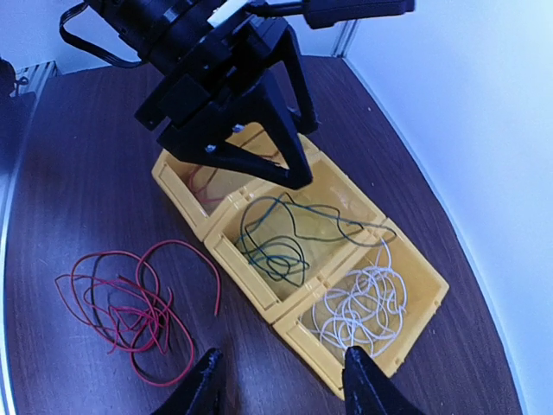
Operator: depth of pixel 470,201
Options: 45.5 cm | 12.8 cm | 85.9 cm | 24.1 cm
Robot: 45.5 cm
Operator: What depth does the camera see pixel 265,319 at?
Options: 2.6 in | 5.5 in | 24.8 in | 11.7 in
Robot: 11.7 in
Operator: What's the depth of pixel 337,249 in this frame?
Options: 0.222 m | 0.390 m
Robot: 0.390 m
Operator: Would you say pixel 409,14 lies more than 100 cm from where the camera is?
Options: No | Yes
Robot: No
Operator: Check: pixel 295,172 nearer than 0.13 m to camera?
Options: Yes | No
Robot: No
